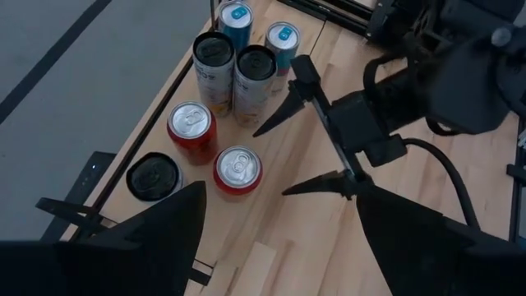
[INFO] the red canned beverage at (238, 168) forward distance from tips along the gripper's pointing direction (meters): 0.211
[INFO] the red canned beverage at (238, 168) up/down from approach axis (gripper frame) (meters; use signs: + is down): 0.080
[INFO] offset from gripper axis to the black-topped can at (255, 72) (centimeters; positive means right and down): [-2.4, -3.2]
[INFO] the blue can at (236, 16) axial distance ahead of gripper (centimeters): 34.3
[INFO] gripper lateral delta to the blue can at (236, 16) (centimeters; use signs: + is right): -5.4
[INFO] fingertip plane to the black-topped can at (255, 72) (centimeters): 26.5
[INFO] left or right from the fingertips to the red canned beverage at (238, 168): left
